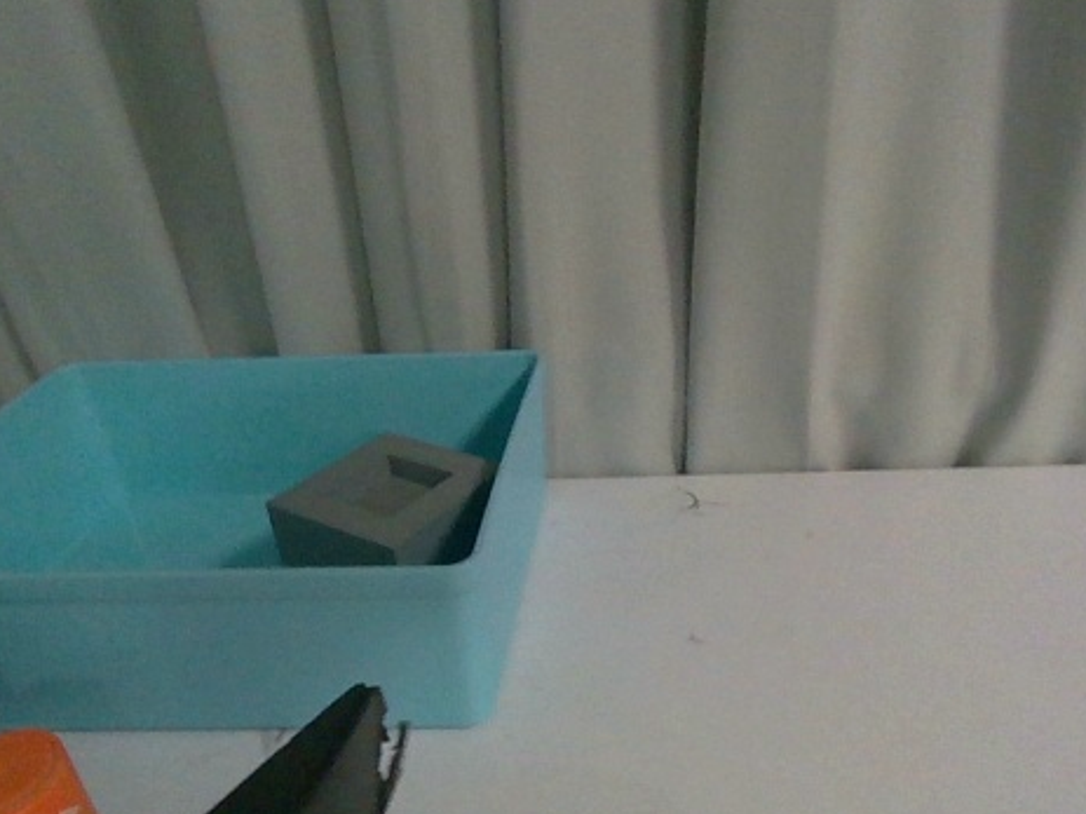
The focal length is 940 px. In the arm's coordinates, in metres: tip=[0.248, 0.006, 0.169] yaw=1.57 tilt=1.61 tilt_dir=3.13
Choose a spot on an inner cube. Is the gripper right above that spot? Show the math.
Inner cube: pixel (381, 503)
Going straight down, the gripper lands: below the picture
Error right in the picture ≈ -0.155 m
Error up in the picture ≈ 0.352 m
Picture right, in the arm's axes = (cos(yaw), sin(yaw)) = (cos(1.57), sin(1.57)) = (0.001, 1.000)
Picture up, in the arm's axes = (-sin(yaw), cos(yaw)) = (-1.000, 0.001)
Move = error right · picture right + error up · picture up = -0.155 · (0.001, 1.000) + 0.352 · (-1.000, 0.001) = (-0.352, -0.155) m
Goal = tip + move = (0.248, 0.006) + (-0.352, -0.155) = (-0.104, -0.149) m
Length of the move = √((-0.352)² + (-0.155)²) = 0.385 m
Lined up (within 0.02 m)? 0.385 ≥ 0.02, so no
